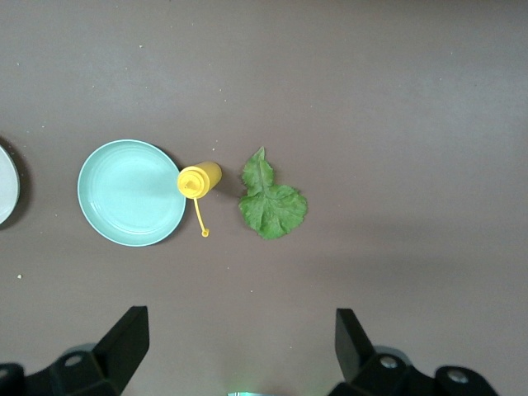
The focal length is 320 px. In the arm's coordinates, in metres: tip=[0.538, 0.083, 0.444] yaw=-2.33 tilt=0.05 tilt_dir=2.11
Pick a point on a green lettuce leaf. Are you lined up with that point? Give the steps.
Green lettuce leaf: at (274, 209)
Where the gripper would land: (261, 192)
Gap right in the picture ≈ 0.025 m
Gap up in the picture ≈ -0.033 m
Picture right, in the arm's axes = (cos(yaw), sin(yaw)) = (cos(-2.33), sin(-2.33)) = (-0.688, -0.725)
Picture up, in the arm's axes = (-sin(yaw), cos(yaw)) = (0.725, -0.688)
Move = gap right × picture right + gap up × picture up = 0.025 × (-0.688, -0.725) + (-0.033) × (0.725, -0.688) = (-0.041, 0.005) m
Target = tip + move = (0.538, 0.083) + (-0.041, 0.005) = (0.497, 0.088) m
Distance to move = √((-0.041)² + 0.005²) = 0.041 m
Lined up (within 0.02 m)? 0.041 ≥ 0.02, so no
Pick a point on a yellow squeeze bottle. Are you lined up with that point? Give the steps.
Yellow squeeze bottle: at (196, 181)
Where the gripper would land: (261, 192)
Gap right in the picture ≈ -0.087 m
Gap up in the picture ≈ 0.039 m
Picture right, in the arm's axes = (cos(yaw), sin(yaw)) = (cos(-2.33), sin(-2.33)) = (-0.688, -0.725)
Picture up, in the arm's axes = (-sin(yaw), cos(yaw)) = (0.725, -0.688)
Move = gap right × picture right + gap up × picture up = -0.087 × (-0.688, -0.725) + 0.039 × (0.725, -0.688) = (0.088, 0.036) m
Target = tip + move = (0.538, 0.083) + (0.088, 0.036) = (0.626, 0.119) m
Distance to move = √(0.088² + 0.036²) = 0.095 m
Lined up (within 0.02 m)? 0.095 ≥ 0.02, so no
